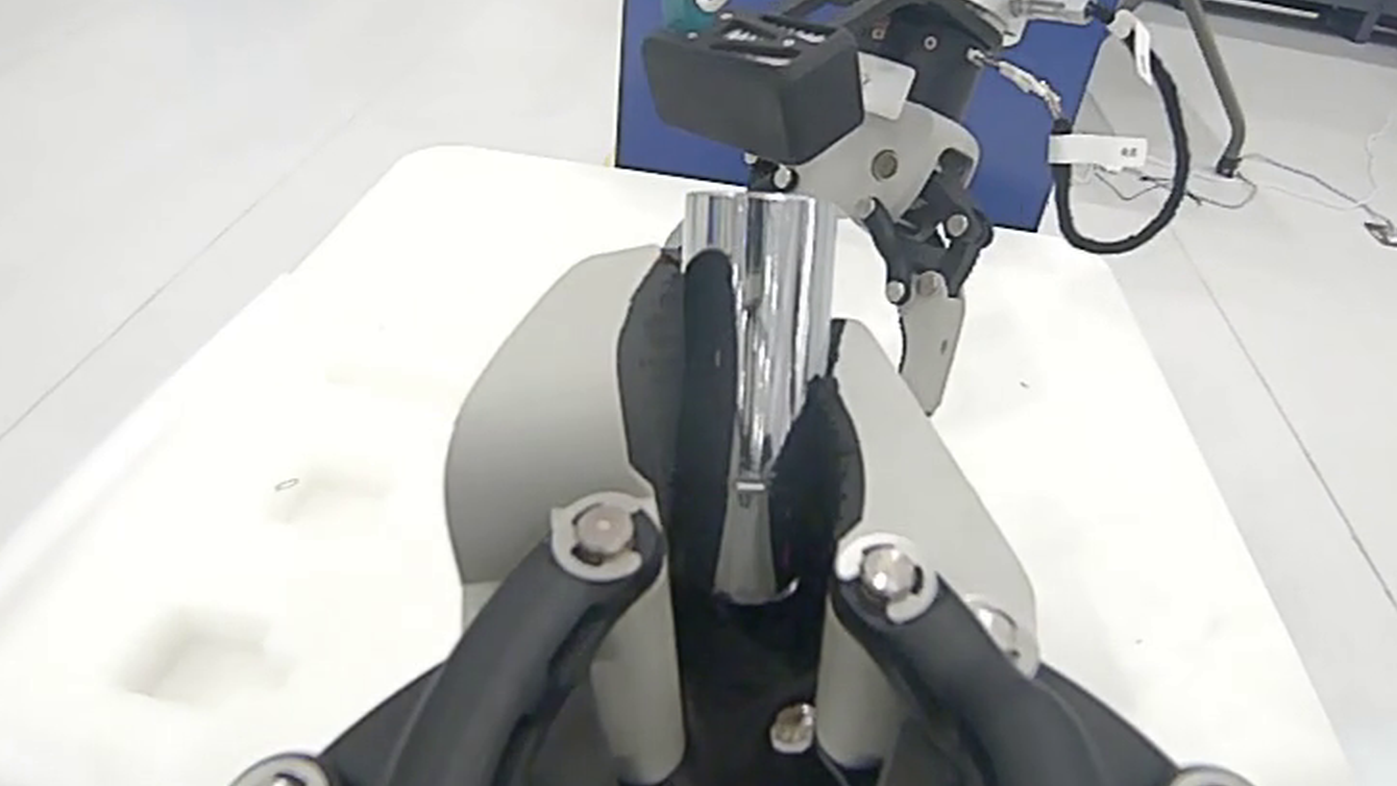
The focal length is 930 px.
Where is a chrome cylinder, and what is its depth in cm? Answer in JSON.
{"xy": [771, 237], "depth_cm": 11.4}
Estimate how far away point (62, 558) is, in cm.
36.2
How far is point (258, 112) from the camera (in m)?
2.12
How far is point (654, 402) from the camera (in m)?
0.11
